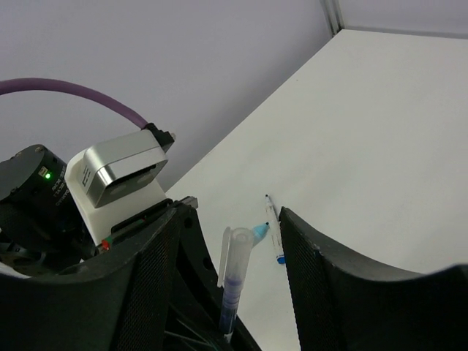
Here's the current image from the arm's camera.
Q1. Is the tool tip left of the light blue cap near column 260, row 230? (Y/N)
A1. Y

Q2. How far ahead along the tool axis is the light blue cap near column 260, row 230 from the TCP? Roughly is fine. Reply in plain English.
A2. 17cm.

